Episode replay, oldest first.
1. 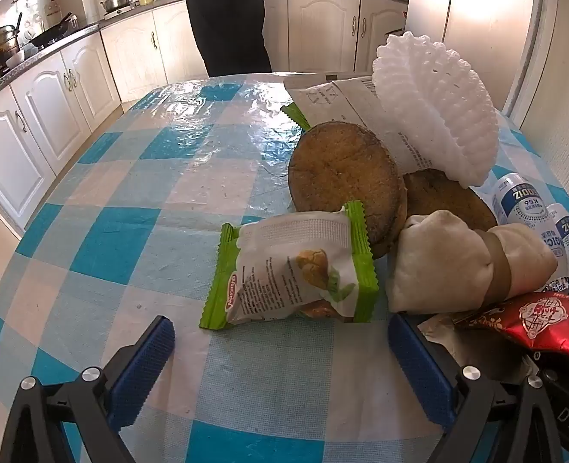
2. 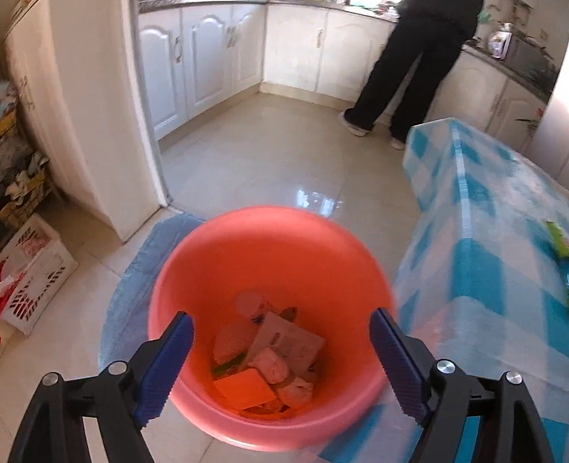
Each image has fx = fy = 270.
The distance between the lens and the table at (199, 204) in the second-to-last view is 0.164 meters.
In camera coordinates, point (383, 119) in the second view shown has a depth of 1.626 meters.
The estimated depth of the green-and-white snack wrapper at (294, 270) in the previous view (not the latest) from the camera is 0.098 meters.
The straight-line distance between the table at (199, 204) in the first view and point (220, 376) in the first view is 0.107 meters.
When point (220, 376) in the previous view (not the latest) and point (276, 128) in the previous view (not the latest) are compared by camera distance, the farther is point (276, 128) in the previous view (not the latest).
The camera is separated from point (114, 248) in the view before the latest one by 0.142 meters.
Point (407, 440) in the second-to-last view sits 0.077 meters from the camera.
